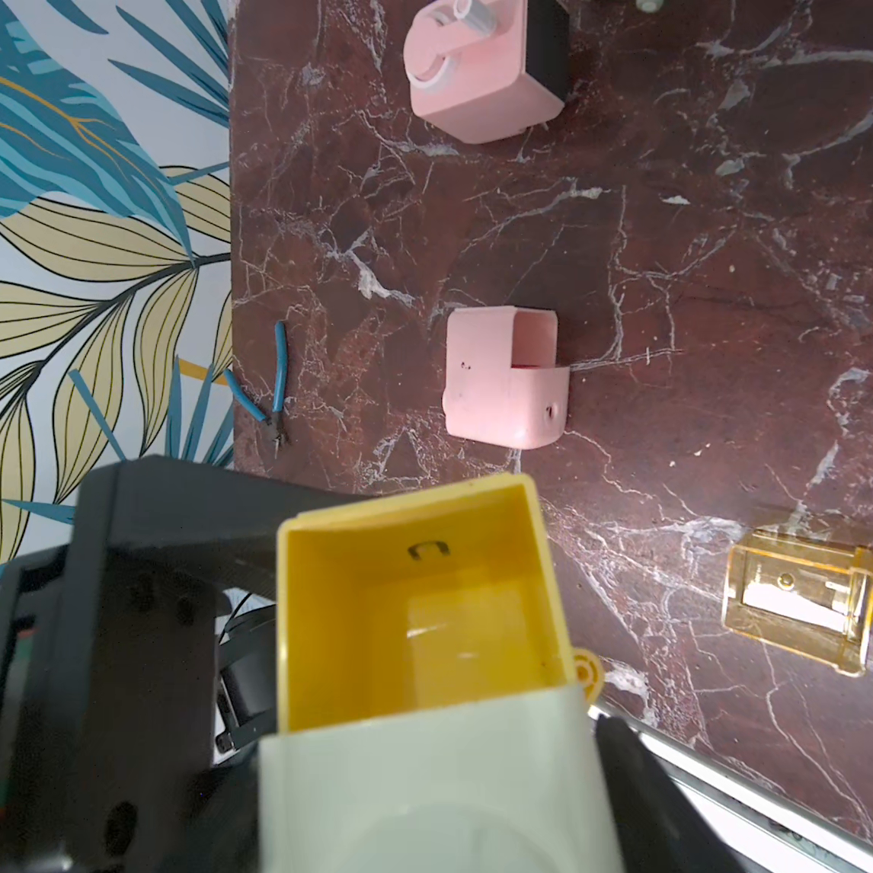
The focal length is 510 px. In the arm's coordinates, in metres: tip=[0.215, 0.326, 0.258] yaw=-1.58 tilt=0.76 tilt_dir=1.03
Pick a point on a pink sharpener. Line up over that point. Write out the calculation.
Pink sharpener: pixel (483, 52)
Where the gripper would land: (729, 510)
Offset right in the picture ≈ -0.115 m
Offset up in the picture ≈ 0.227 m
Picture right, in the arm's axes = (cos(yaw), sin(yaw)) = (cos(-1.58), sin(-1.58)) = (-0.009, -1.000)
Picture up, in the arm's axes = (-sin(yaw), cos(yaw)) = (1.000, -0.009)
Move = offset right × picture right + offset up × picture up = -0.115 × (-0.009, -1.000) + 0.227 × (1.000, -0.009) = (0.228, 0.113) m
Goal = tip + move = (0.215, 0.326) + (0.228, 0.113) = (0.443, 0.439) m
Distance to move = √(0.228² + 0.113²) = 0.254 m
Lined up before the move (within 0.02 m)? 0.254 ≥ 0.02, so no
